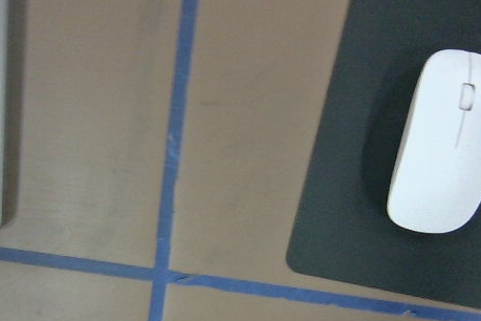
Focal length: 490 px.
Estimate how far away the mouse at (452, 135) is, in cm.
28.8
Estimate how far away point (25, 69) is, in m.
0.301
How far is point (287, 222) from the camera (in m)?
0.327
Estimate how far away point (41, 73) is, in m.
0.302
